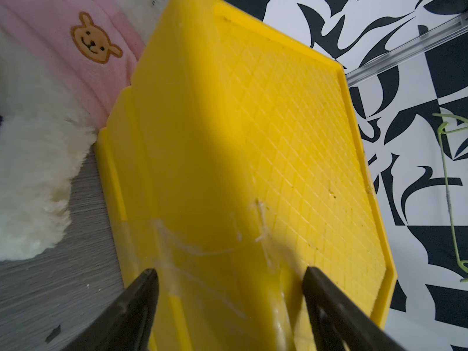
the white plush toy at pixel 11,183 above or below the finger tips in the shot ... above
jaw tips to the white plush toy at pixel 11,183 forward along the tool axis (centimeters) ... 5.7
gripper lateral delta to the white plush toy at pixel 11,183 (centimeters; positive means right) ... -15.2
